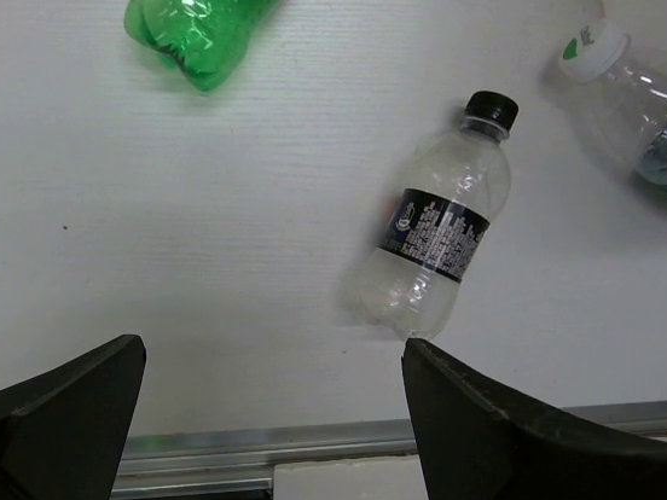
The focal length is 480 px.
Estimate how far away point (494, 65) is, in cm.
30.6
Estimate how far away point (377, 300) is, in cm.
28.9
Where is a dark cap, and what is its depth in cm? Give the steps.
Pixel: (486, 105)
Edge pixels: (470, 99), (516, 116)
Span in pixels = sqrt((516 - 470)^2 + (116 - 99)^2) = 49 px
Physical span ≈ 2.9 cm
Distance from the camera = focal length * physical span / span in pixels = 480 * 2.9 / 49 = 28.4 cm
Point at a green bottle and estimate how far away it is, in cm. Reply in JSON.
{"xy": [198, 36], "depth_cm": 23.7}
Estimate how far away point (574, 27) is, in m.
0.306
